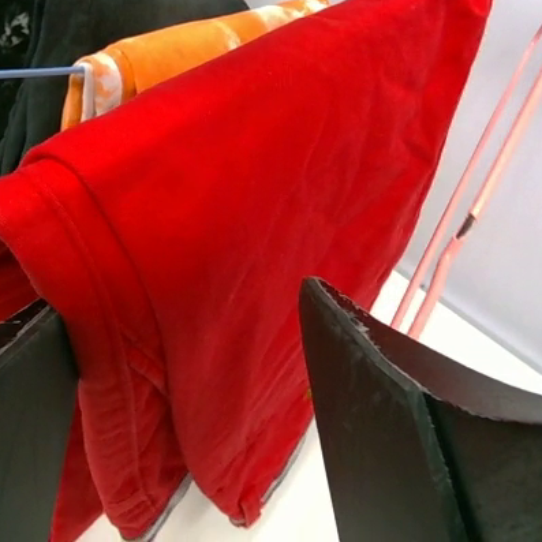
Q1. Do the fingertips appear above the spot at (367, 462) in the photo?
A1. Yes.

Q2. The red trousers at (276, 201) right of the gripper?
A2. Yes.

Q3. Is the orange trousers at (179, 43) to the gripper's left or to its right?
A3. My answer: left.

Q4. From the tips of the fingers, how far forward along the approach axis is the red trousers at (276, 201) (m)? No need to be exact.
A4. Something like 0.03 m.

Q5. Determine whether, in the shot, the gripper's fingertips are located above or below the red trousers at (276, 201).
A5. In the shot, the gripper's fingertips are below the red trousers at (276, 201).

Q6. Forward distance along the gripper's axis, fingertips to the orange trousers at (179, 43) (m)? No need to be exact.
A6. Roughly 0.23 m ahead of the tips.

